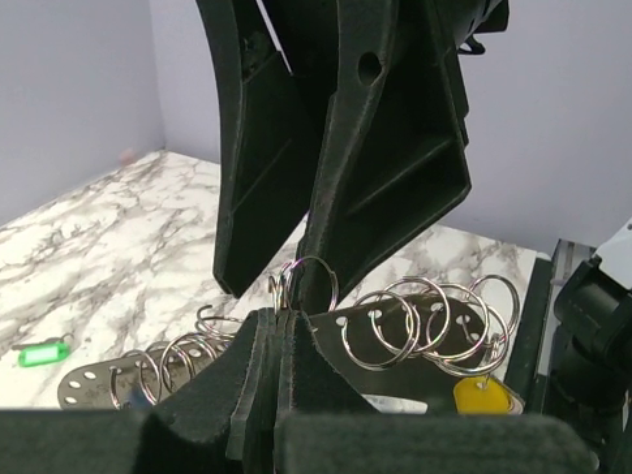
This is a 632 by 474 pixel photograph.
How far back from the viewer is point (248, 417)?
0.077 m

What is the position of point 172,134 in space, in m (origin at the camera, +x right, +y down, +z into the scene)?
(-0.285, -0.203, 1.015)

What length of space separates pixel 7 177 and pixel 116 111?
232 millimetres

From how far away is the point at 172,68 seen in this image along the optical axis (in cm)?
94.1

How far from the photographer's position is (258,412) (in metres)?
0.089

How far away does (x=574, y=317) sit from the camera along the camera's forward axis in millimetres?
463

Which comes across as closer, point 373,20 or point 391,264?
point 373,20

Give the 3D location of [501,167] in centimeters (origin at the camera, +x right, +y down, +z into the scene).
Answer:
(27.1, -10.2, 75.9)

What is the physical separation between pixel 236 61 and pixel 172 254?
0.544 m

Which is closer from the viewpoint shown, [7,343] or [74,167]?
[7,343]

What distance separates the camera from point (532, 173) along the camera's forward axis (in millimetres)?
744

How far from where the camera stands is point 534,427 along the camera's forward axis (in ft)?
0.108

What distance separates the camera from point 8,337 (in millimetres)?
544

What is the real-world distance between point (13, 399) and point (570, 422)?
537 millimetres

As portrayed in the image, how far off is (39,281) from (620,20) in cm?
77.4

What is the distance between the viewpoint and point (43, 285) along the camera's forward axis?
625 millimetres

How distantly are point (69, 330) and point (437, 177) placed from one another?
0.507 metres

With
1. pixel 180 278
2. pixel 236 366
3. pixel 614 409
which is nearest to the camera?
pixel 236 366

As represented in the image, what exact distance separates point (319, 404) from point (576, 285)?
449 millimetres

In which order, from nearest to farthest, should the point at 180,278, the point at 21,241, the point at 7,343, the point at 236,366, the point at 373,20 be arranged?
the point at 236,366
the point at 373,20
the point at 7,343
the point at 180,278
the point at 21,241

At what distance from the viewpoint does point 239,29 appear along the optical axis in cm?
18.2

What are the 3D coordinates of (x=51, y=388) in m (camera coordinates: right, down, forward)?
(-0.262, 0.150, 0.489)

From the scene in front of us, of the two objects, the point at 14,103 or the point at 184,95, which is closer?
the point at 14,103
